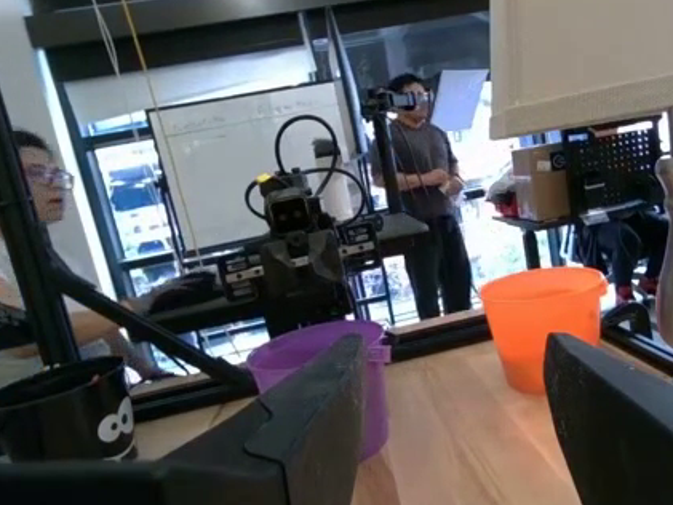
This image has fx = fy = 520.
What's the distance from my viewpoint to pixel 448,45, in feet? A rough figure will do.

12 feet

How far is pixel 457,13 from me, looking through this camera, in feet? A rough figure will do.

12 feet

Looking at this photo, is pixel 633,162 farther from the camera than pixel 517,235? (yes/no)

no

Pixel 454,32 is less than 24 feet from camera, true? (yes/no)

yes

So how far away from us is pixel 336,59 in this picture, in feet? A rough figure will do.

12 feet

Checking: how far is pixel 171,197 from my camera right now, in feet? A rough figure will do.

11 feet

